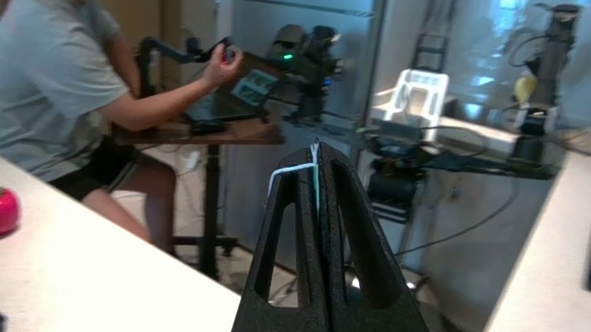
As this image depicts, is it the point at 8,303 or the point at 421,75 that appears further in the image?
the point at 421,75

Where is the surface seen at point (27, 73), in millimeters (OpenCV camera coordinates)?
(-703, -243, 1194)

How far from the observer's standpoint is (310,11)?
1.696 metres

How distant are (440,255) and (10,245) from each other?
1.336 metres

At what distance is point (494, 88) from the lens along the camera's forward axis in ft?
6.417

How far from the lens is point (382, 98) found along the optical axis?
172.4 cm

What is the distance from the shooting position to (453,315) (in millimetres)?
1662

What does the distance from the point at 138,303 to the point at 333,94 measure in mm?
1252

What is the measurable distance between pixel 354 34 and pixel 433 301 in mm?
961

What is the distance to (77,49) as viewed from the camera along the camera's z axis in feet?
3.859

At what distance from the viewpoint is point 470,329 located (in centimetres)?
164.2

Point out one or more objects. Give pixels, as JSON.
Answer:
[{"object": "white string", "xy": [298, 168]}]

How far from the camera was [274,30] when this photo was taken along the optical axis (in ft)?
5.877

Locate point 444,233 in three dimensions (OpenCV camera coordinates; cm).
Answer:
(49.4, 22.5, 154.8)

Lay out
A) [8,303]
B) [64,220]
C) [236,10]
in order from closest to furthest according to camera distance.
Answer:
[8,303], [64,220], [236,10]

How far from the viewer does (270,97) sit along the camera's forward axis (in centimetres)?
159.4

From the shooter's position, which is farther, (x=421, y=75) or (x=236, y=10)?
(x=236, y=10)

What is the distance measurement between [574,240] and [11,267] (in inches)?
38.69
